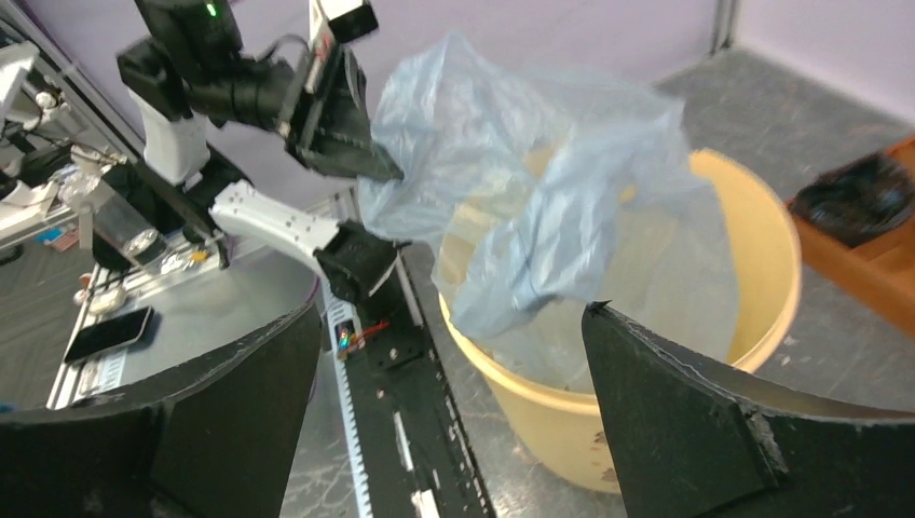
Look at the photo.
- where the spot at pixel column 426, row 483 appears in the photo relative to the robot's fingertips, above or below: below
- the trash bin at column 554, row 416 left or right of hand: right
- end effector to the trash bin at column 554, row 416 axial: 2.3cm
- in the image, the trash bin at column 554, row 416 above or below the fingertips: below
